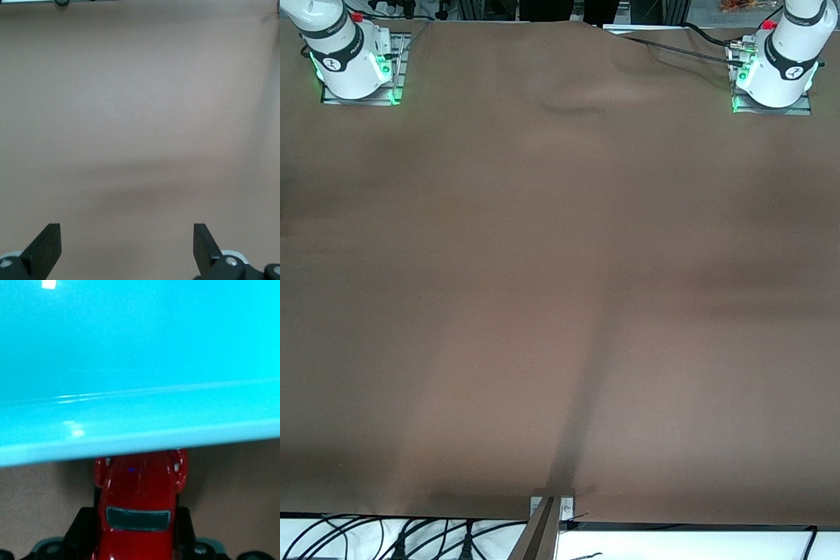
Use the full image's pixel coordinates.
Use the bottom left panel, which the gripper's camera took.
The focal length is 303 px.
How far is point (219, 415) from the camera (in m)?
0.127
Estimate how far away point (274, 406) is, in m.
0.132
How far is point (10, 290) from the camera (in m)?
0.164
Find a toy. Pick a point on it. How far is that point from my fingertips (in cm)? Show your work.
Where the fingertips would meet: pixel (135, 525), depth ≈ 16.4 cm
Toy: pixel (137, 539), depth ≈ 13.5 cm
Forward = object depth - fingertip depth = 13.5 - 16.4 = -2.9 cm
Right of the fingertips ≈ 0.3 cm
Down from the fingertips ≈ -0.4 cm
Total distance = √(forward² + right² + down²) = √((-2.9)² + 0.3² + (-0.4)²) = 2.9 cm
